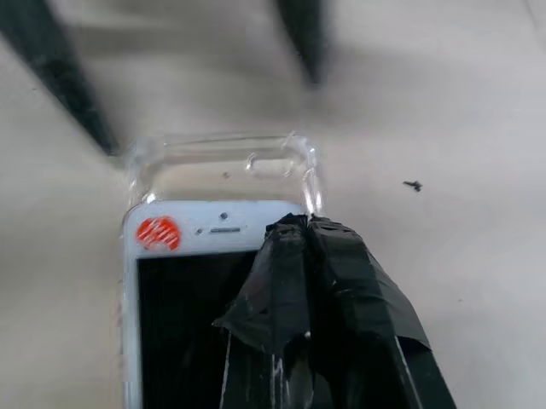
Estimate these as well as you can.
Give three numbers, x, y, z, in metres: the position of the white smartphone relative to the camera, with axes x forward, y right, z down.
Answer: (0.089, -0.021, 0.013)
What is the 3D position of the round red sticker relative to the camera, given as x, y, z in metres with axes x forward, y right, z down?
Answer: (0.087, -0.029, 0.007)
